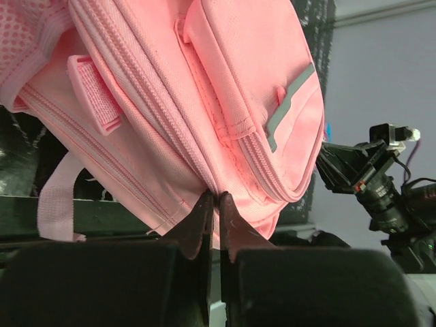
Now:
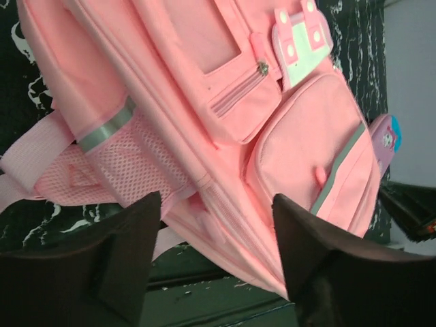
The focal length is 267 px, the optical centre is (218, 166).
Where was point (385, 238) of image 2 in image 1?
[304, 219]
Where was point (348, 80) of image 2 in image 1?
hidden
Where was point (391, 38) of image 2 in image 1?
[334, 56]
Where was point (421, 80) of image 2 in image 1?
[349, 97]
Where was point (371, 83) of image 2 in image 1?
hidden
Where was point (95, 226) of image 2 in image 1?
on the gripper
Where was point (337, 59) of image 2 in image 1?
hidden
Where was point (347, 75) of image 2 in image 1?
hidden
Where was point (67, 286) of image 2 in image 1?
on the gripper
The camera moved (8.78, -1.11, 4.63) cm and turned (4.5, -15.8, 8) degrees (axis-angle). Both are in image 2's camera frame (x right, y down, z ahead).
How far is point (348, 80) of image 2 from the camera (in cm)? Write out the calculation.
Match in image 1: hidden, so can't triangulate
Estimated depth ≈ 58.7 cm
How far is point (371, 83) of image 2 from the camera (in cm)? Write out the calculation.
Match in image 1: hidden, so can't triangulate
Estimated depth ≈ 66.4 cm
